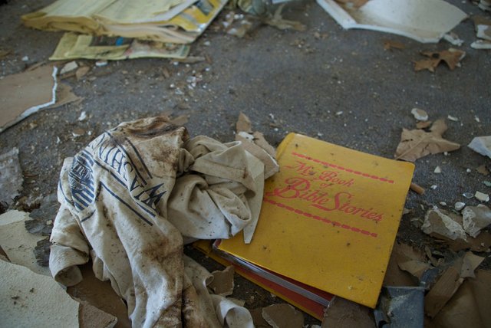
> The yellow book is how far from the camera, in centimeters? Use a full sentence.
The distance between the lens and the yellow book is 66.1 cm.
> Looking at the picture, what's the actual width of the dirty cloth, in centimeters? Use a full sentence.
The physical width of the dirty cloth comes out to 27.4 cm.
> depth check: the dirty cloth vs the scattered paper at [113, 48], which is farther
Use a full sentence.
Between the dirty cloth and the scattered paper at [113, 48], the one lying at greater depth is the scattered paper.
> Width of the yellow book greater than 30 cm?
no
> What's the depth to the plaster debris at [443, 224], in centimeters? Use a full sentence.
The camera depth at the plaster debris at [443, 224] is 68.0 cm.
